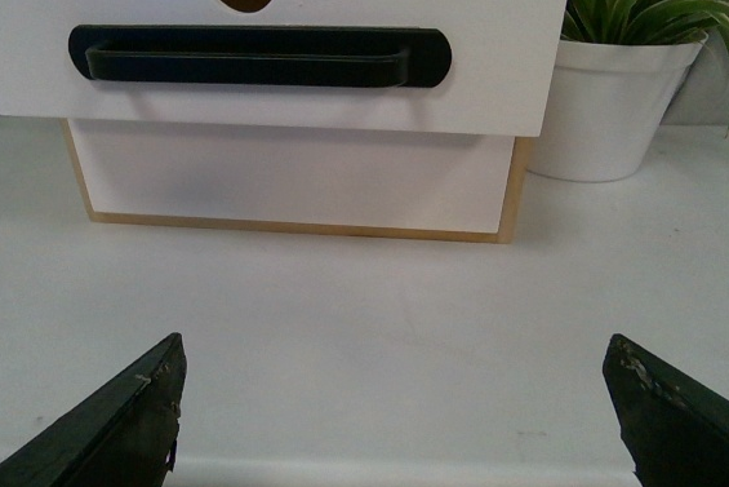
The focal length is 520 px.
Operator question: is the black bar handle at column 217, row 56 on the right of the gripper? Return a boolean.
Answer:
false
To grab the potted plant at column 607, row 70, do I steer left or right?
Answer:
right
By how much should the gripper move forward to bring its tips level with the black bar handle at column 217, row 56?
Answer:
about 20.5 cm
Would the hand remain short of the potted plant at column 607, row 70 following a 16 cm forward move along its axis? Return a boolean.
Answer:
true
